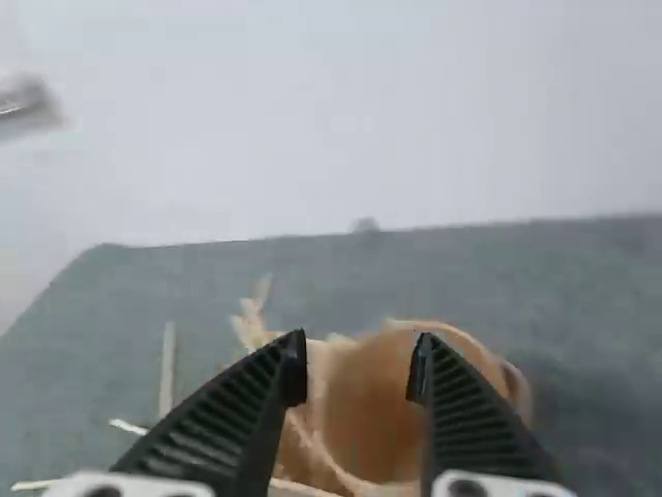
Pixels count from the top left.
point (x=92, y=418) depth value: 47.0 cm
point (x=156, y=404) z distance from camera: 45.8 cm
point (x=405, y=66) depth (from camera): 44.1 cm
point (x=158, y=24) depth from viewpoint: 47.2 cm
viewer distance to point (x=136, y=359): 51.1 cm
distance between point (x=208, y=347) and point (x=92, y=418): 13.0 cm
